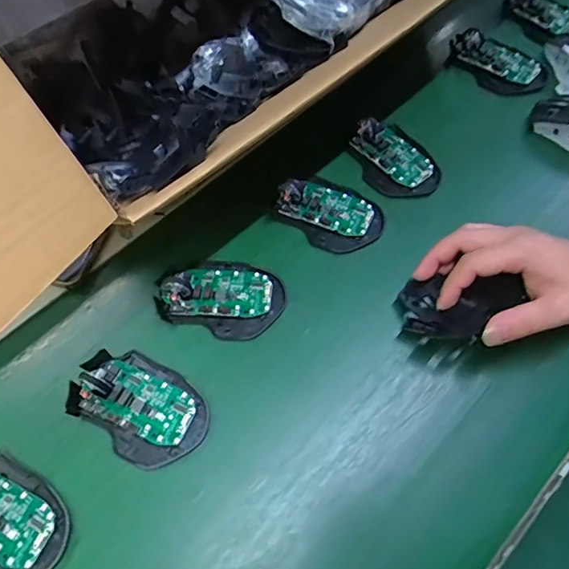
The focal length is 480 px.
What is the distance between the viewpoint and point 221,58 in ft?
1.43

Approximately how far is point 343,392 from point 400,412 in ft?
0.16

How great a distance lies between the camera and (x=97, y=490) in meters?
0.37

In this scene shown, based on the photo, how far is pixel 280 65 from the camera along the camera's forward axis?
47.1cm

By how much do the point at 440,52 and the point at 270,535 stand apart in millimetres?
572

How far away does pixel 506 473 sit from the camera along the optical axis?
1.294 ft

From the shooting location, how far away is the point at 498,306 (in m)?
0.40

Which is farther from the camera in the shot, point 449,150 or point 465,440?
point 449,150

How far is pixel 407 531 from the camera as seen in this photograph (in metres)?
0.41

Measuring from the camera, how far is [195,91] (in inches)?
17.04

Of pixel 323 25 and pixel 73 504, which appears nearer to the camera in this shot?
pixel 73 504

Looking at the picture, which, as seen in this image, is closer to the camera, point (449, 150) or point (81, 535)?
point (81, 535)

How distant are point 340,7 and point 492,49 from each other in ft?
0.73

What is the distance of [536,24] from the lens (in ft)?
1.91

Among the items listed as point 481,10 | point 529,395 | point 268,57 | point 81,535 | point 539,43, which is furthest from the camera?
point 481,10

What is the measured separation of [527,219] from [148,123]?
1.287ft

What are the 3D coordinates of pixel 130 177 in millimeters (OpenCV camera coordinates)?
(-116, -80, 354)

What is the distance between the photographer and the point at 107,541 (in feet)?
1.17

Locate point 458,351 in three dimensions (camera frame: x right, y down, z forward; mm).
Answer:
(150, 57, 417)

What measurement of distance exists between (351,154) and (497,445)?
0.31 m

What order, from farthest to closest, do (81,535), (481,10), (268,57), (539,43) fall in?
(481,10) > (539,43) > (268,57) > (81,535)

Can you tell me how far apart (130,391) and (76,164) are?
0.628 feet

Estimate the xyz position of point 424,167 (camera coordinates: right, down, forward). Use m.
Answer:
(0.144, -0.120, 0.487)
